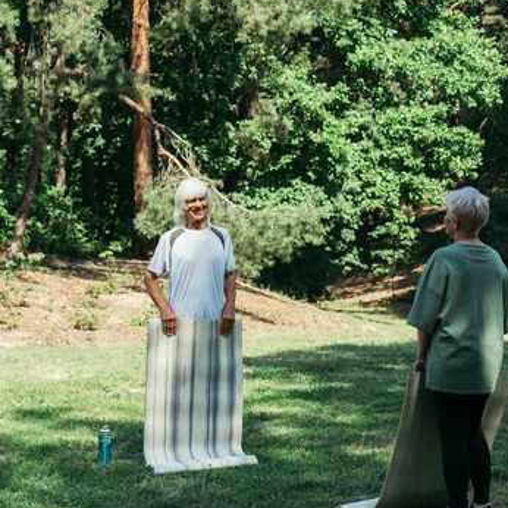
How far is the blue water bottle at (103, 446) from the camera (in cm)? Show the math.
Endpoints: (105, 426), (104, 465)
Real size ≈ 26.0 cm
Size in the image = √((105 − 104)² + (465 − 426)²) = 39 px
Focal length ≈ 1200 px
Distance = focal length × real size / size in the image = 1200 × 26.0 / 39 = 800.0 cm
